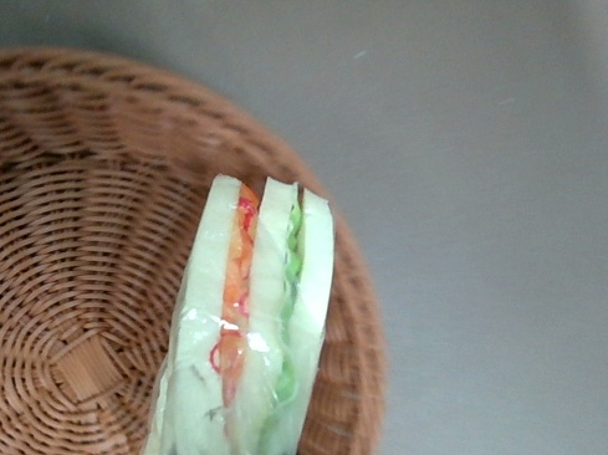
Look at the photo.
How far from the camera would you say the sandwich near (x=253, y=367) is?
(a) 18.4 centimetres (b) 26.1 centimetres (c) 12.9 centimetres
c
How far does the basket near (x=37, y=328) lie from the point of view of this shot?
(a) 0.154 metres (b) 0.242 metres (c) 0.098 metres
b
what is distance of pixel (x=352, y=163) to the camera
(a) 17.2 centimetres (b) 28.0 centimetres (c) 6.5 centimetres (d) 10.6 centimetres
b
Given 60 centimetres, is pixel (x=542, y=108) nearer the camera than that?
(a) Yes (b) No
a
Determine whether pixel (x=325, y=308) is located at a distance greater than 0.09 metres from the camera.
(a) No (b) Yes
b
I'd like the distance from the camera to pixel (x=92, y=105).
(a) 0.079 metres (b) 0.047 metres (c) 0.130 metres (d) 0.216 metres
d
